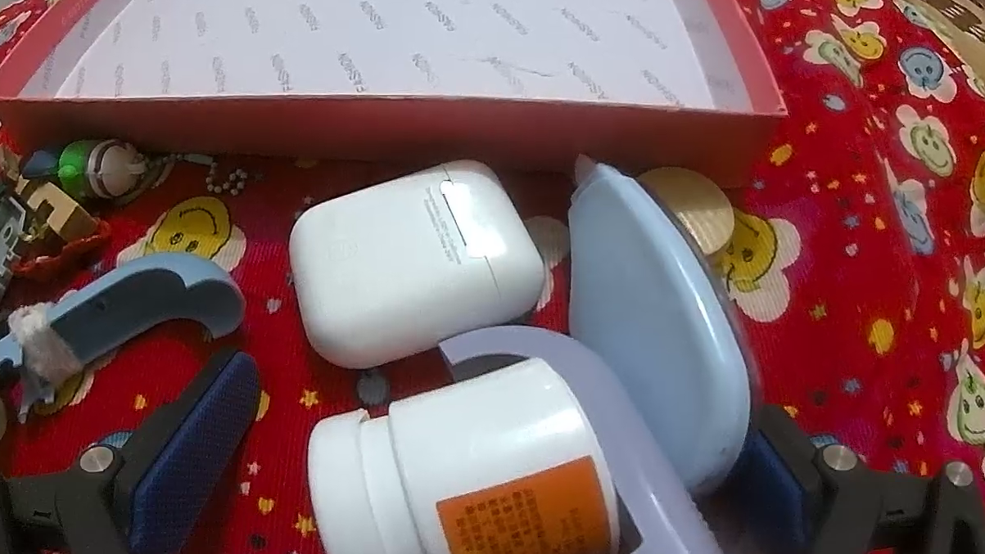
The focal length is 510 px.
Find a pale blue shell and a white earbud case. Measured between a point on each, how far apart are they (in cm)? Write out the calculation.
Pale blue shell: at (658, 313), depth ~ 9.0 cm
White earbud case: at (413, 259), depth ~ 10.7 cm
Difference in the image plane ~ 4.9 cm
Depth difference = 10.7 - 9.0 = 1.7 cm
Straight-line distance = sqrt(difference in the image plane**2 + depth difference**2) = sqrt(4.9**2 + 1.7**2) = 5.2 cm
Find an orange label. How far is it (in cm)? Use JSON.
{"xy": [528, 530], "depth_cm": 6.1}
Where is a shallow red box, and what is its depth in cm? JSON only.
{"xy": [388, 128], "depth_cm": 12.6}
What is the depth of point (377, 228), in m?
0.112
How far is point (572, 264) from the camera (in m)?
0.118
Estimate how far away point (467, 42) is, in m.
0.177
